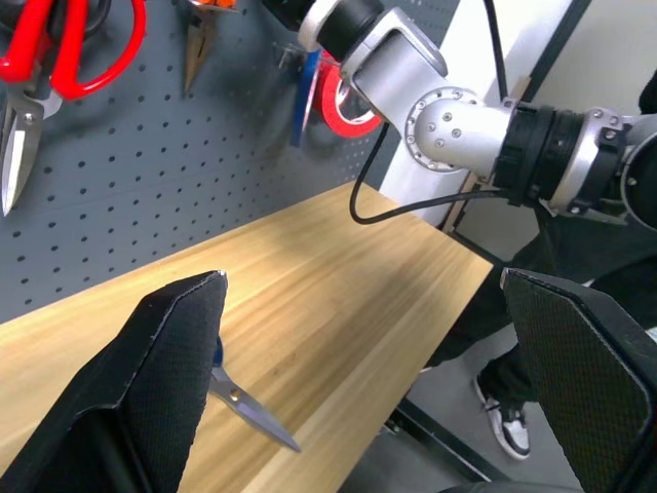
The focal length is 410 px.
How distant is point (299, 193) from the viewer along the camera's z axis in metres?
0.59

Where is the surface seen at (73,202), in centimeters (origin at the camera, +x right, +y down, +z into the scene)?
(-19.9, -3.7, 31.6)

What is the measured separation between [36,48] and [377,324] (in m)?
0.38

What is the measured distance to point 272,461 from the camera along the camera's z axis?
1.020 feet

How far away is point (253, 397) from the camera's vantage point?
338 mm

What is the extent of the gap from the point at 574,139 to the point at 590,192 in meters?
0.03

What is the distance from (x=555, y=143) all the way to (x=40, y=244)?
37.7 cm

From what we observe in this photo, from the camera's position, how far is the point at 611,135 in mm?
233

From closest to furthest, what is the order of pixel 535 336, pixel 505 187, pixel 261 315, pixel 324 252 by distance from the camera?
pixel 535 336
pixel 505 187
pixel 261 315
pixel 324 252

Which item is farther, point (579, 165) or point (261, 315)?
point (261, 315)

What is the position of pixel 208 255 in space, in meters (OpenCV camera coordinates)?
(-0.135, 0.007, 0.466)

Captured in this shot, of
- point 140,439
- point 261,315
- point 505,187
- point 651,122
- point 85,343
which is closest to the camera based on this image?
point 140,439

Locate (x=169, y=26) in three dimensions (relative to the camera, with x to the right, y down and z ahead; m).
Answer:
(-0.113, -0.162, 0.290)

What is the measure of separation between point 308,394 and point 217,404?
0.08 metres

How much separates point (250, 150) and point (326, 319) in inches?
8.02

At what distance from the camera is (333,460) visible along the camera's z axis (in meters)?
0.33

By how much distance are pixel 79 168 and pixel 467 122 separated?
281 mm

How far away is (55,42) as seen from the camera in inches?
8.64

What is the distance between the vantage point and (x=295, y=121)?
18.26 inches

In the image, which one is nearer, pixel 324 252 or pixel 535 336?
pixel 535 336

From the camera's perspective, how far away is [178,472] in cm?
7.4

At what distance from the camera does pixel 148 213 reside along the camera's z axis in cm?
38.3

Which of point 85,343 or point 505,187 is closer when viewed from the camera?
point 505,187
